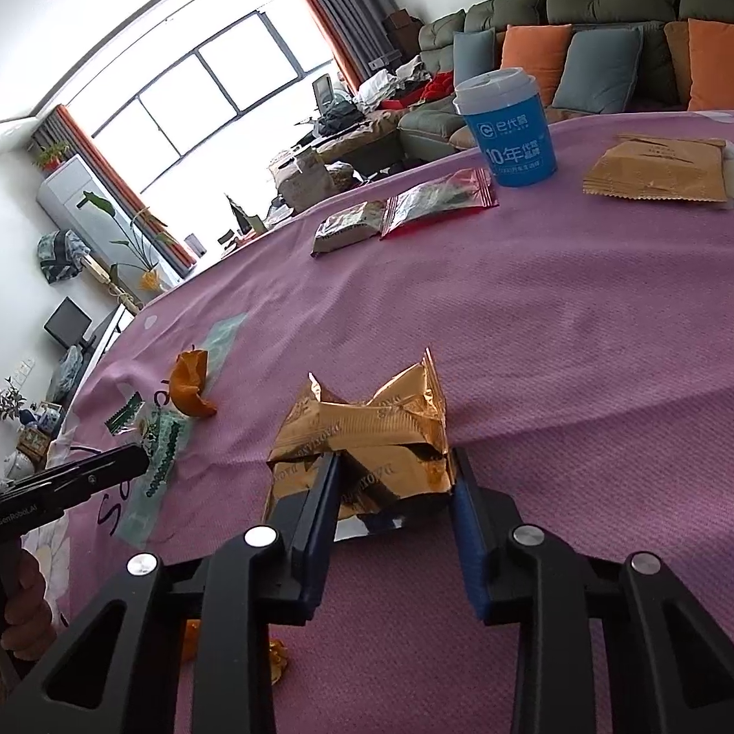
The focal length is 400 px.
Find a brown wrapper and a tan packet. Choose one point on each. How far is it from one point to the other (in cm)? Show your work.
Brown wrapper: pixel (346, 229), depth ≈ 27.9 cm
Tan packet: pixel (657, 167), depth ≈ 17.2 cm
Difference across the image ≈ 18.8 cm
Depth difference = 27.9 − 17.2 = 10.7 cm
Straight-line distance = √(difference across the image² + depth difference²) = √(18.8² + 10.7²) = 21.6 cm
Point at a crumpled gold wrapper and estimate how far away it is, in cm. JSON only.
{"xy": [369, 436], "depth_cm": 11.3}
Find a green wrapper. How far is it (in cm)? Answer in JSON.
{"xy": [162, 442], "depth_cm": 23.0}
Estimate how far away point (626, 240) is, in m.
0.161
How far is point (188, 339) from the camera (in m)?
0.321
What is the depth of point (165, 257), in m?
3.197
